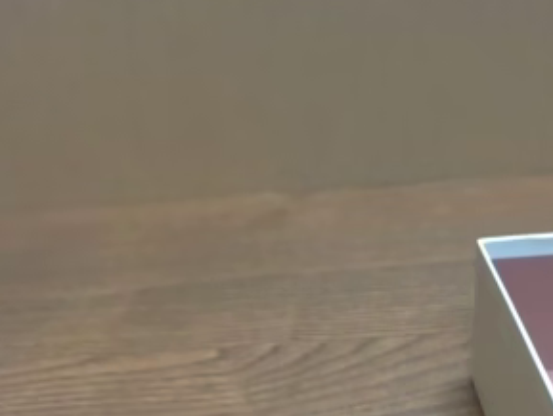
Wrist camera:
Comparing how far the point at (90, 372) and the point at (488, 62) are from the camera, the farther is the point at (488, 62).
The distance of the point at (320, 123) from the point at (475, 10) is about 167 mm.
The estimated depth of the point at (364, 83) from the camera is 567 mm.
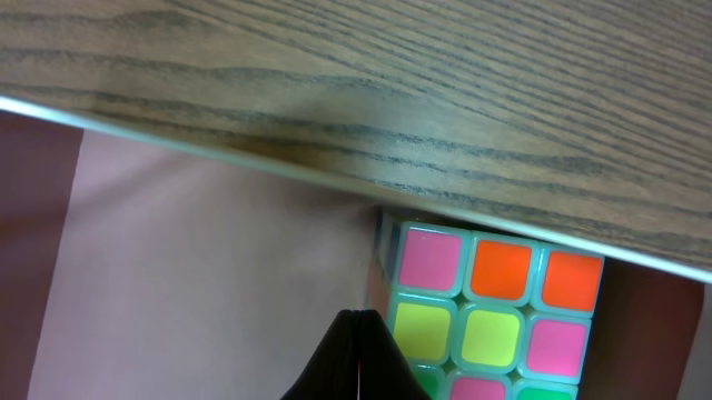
Comparing how far the point at (448, 312) and the point at (302, 218) are from the camera, the farther is the point at (302, 218).
The distance of the point at (76, 27) from the point at (337, 283) is about 147 mm.
The estimated depth of the point at (337, 283) from the camera is 150 mm.
